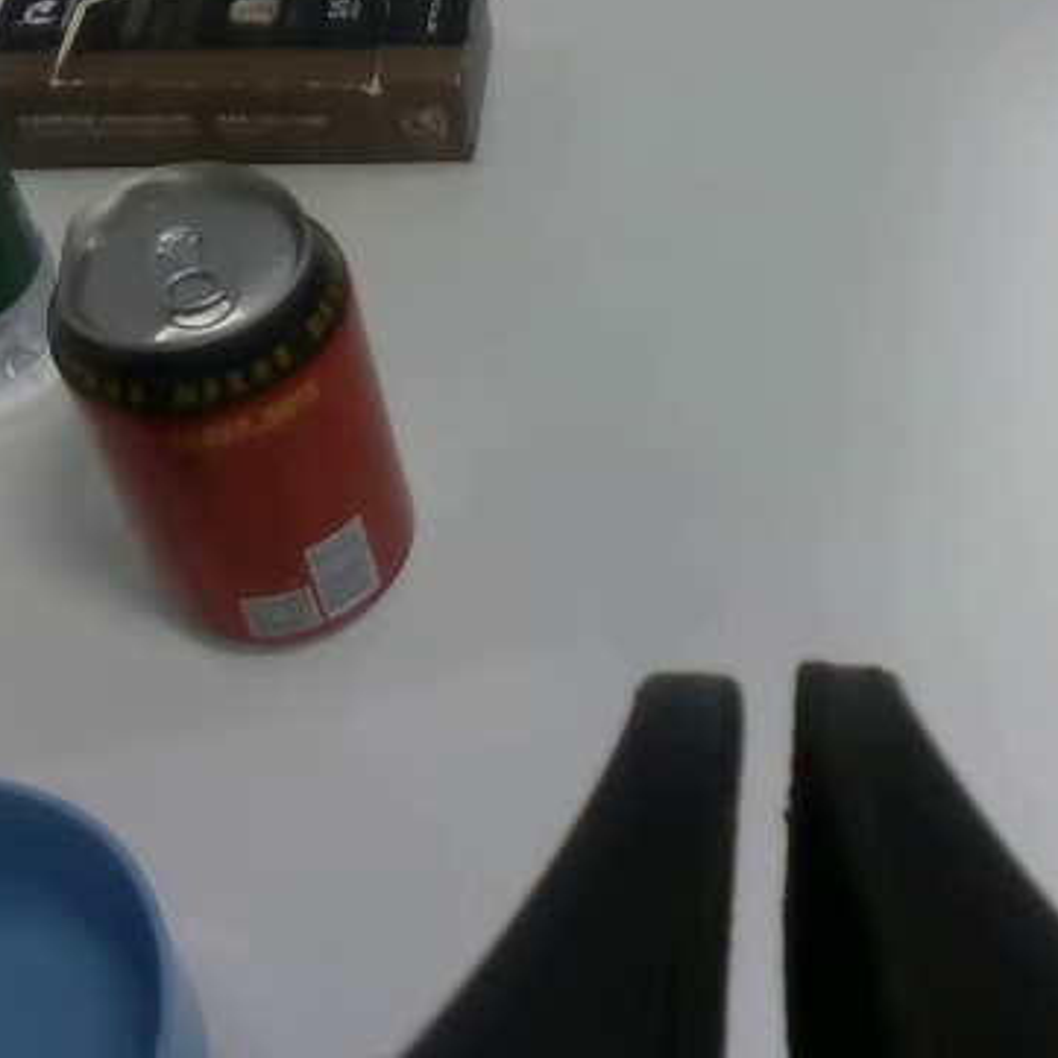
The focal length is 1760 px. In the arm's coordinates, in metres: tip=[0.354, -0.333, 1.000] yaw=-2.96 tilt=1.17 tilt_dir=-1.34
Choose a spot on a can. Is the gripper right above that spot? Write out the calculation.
Can: pixel (235, 402)
Where the gripper would land: below the image
Gap right in the image ≈ -0.124 m
Gap up in the image ≈ 0.197 m
Image right, in the arm's axes = (cos(yaw), sin(yaw)) = (cos(-2.96), sin(-2.96)) = (-0.984, -0.181)
Image up, in the arm's axes = (-sin(yaw), cos(yaw)) = (0.181, -0.984)
Move = gap right × image right + gap up × image up = -0.124 × (-0.984, -0.181) + 0.197 × (0.181, -0.984) = (0.158, -0.171) m
New position = tip + move = (0.354, -0.333) + (0.158, -0.171) = (0.512, -0.504) m
Distance to move = √(0.158² + (-0.171)²) = 0.233 m
Lined up (within 0.02 m)? 0.233 ≥ 0.02, so no
